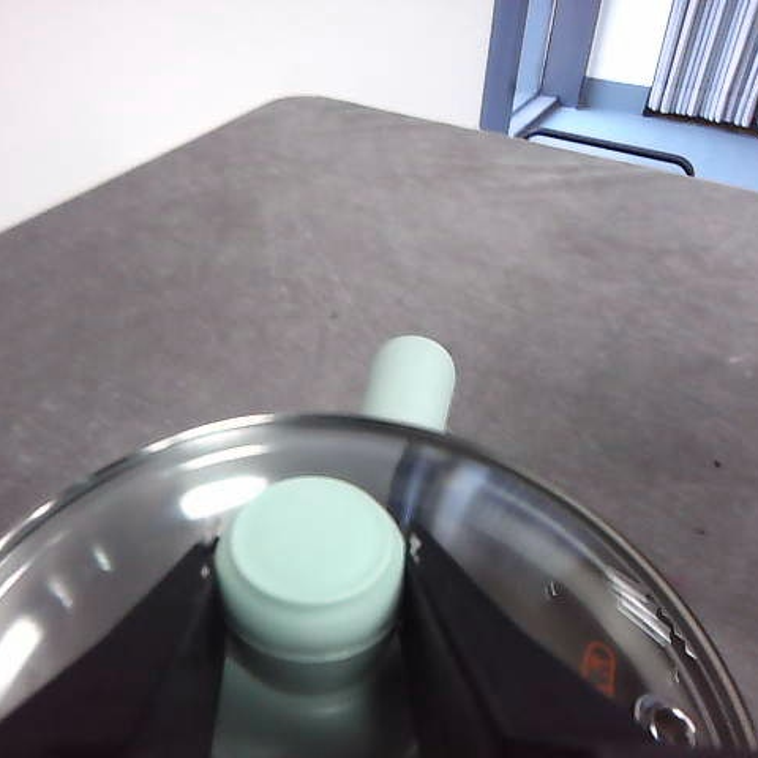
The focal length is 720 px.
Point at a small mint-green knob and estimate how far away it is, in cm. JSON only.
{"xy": [308, 556], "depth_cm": 10.8}
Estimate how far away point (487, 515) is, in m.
0.170
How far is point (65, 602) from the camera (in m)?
0.158
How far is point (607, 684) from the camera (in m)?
0.144
